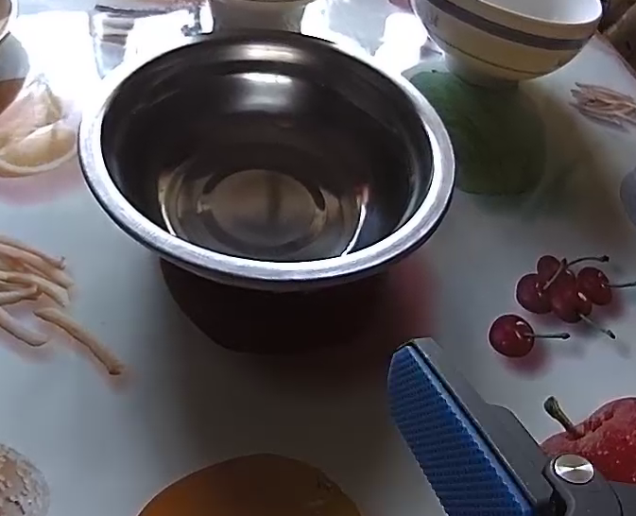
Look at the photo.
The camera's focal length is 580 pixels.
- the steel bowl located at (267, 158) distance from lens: 9.1in
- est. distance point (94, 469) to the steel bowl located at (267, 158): 5.4in
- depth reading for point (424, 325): 7.8in
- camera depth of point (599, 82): 12.7in
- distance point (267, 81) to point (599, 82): 8.8in
